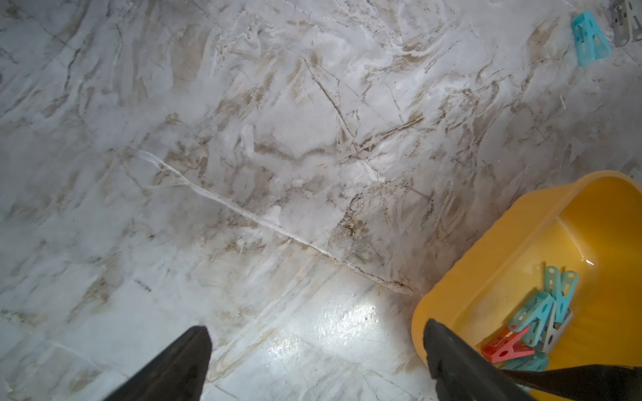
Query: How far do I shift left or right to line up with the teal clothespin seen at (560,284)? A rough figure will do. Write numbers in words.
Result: right by eleven inches
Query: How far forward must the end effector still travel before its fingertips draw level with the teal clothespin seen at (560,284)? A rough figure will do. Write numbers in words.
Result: five inches
